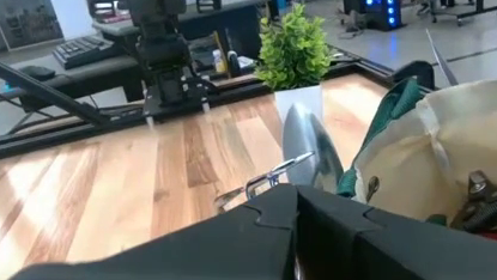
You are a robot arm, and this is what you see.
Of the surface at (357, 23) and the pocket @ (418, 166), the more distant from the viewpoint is the surface at (357, 23).
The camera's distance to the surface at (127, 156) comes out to 24.2 in.
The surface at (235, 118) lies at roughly 26.6 in from the camera.
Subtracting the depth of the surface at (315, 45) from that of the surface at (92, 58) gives 22.0 in.
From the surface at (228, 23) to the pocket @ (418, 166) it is 38.5 in.
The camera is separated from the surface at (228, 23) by 44.8 in.
